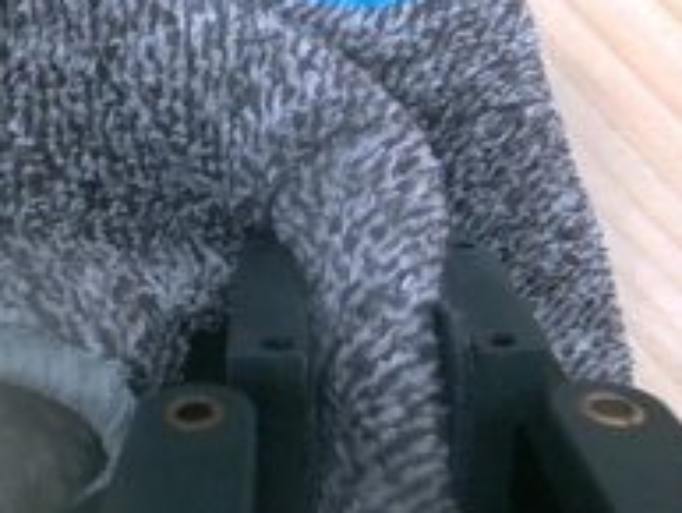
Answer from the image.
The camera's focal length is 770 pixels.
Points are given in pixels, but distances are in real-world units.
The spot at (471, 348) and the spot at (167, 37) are 1.7 inches apart.
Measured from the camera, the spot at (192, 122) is 3.2 inches away.
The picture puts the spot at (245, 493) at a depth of 2.2 inches.
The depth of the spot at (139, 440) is 2.4 inches.
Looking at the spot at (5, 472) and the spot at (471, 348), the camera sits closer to the spot at (471, 348).
